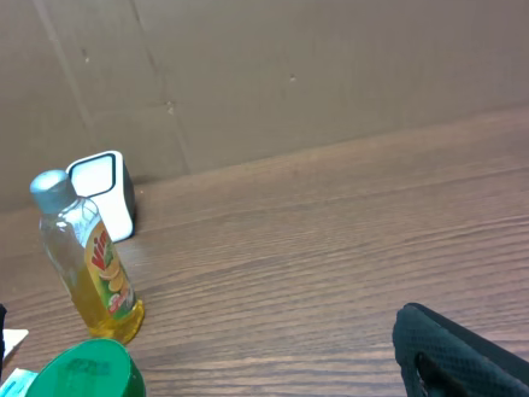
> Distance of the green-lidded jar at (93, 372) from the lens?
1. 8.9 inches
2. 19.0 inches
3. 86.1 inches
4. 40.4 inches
1
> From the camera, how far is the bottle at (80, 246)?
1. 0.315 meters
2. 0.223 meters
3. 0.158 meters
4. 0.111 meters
1
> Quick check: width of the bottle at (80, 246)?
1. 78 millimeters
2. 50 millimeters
2
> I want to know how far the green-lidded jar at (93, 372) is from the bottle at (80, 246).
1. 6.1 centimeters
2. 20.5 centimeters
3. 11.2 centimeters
3
